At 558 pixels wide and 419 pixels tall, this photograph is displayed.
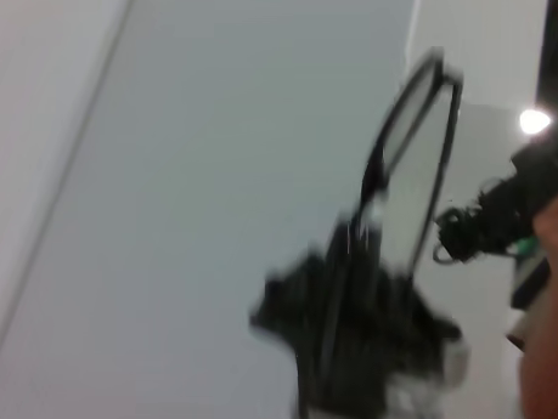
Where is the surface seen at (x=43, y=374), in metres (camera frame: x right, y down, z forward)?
(-0.251, 0.176, 0.804)

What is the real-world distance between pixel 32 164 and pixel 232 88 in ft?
0.842

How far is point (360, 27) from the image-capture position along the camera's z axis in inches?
37.03

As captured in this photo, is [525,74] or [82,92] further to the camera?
[525,74]

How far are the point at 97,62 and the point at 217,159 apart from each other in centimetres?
20.0

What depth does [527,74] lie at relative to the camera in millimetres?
1978

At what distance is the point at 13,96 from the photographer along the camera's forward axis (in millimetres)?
755

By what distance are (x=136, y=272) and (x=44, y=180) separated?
0.149 metres

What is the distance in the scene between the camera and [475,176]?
1895mm

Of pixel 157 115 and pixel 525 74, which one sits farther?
pixel 525 74

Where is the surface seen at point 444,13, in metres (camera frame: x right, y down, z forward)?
(0.464, -0.550, 2.063)

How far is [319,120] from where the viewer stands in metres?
0.893

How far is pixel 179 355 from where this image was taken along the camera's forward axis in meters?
0.802

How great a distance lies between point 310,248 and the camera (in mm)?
833

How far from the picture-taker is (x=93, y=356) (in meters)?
0.808

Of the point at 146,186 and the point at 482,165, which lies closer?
the point at 146,186

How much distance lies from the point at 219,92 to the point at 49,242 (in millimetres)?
270

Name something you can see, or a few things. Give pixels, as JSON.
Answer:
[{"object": "glasses", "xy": [377, 173]}]
